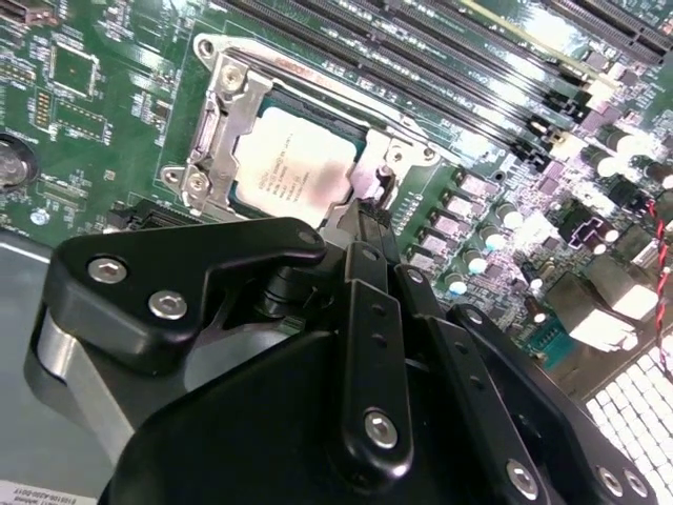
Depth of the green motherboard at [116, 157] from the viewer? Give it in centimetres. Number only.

17.6

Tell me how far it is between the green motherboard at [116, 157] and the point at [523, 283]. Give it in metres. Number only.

0.195

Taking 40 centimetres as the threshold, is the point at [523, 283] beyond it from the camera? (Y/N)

N

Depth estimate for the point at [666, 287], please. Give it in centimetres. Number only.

17.3

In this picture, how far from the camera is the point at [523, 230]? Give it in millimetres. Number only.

188

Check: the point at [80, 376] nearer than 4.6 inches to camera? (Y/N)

Y

